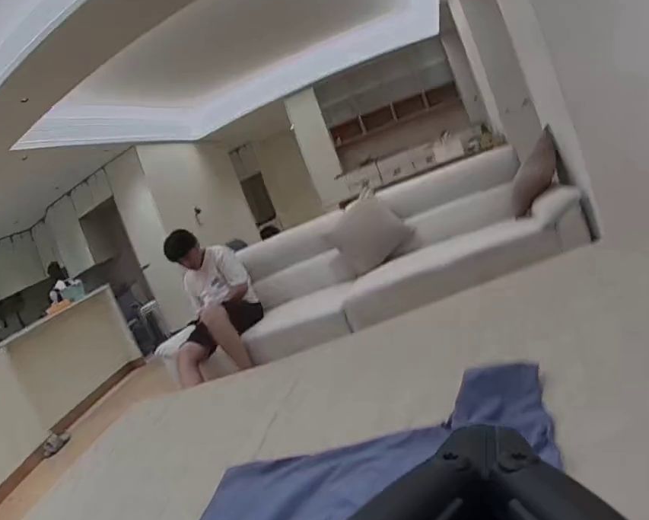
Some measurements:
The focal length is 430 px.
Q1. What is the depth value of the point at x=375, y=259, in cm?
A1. 259.8

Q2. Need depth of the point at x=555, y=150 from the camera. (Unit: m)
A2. 2.020

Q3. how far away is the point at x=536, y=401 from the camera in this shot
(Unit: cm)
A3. 57.7

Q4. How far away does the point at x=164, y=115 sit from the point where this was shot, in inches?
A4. 223.5

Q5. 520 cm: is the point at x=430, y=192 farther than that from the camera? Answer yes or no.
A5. no

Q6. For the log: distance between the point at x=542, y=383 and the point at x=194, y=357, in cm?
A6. 224.7

